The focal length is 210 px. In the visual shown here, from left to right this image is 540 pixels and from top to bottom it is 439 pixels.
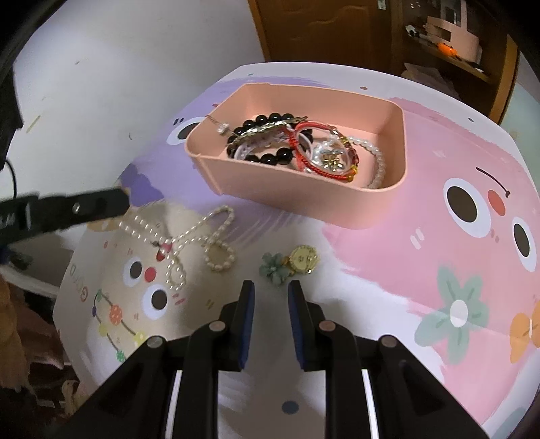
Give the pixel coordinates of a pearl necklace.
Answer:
[229, 218]

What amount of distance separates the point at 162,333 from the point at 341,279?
0.458 ft

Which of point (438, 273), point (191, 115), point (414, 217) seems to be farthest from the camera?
point (191, 115)

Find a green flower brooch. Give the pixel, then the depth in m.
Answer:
(273, 268), 0.141 m

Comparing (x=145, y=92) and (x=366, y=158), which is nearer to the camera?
(x=366, y=158)

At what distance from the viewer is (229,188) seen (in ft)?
0.550

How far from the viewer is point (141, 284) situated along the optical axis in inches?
6.13

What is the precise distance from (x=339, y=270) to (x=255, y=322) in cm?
6.5

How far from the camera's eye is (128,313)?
14.4cm

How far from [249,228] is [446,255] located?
16.0cm

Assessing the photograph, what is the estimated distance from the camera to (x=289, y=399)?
9.8 cm

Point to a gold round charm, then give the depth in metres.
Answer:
[304,258], 0.138 metres

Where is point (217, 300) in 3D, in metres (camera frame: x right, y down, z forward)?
(-0.038, 0.048, 0.138)

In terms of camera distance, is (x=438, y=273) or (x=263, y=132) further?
(x=263, y=132)

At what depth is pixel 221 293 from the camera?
0.140m

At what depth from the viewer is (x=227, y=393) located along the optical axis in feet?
0.344

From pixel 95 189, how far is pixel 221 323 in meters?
0.780

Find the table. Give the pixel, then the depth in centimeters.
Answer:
(438,270), 11.4 centimeters

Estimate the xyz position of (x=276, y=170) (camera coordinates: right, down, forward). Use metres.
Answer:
(0.003, -0.038, 0.123)

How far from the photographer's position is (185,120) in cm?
28.0

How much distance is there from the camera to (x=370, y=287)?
122mm
